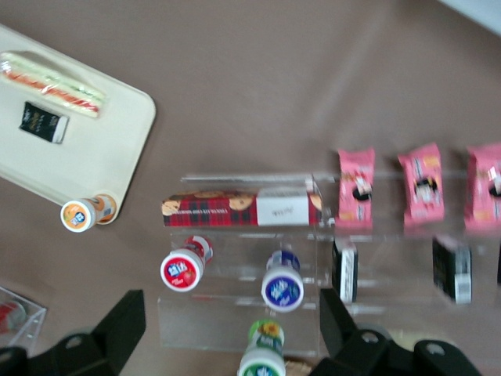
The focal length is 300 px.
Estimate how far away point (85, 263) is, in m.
0.608
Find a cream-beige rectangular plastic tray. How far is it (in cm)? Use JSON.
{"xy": [95, 160], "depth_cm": 57.4}
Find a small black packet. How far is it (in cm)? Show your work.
Position in the image: (45, 124)
Edges: (38, 135), (47, 110)
Apparent size = sqrt((47 - 38)^2 + (135 - 110)^2) = 27 px
Real size ≈ 4.9 cm
Depth = focal length * real size / apparent size = 300 * 4.9 / 27 = 54.4 cm
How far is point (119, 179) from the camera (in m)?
0.573
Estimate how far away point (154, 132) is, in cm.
55.5
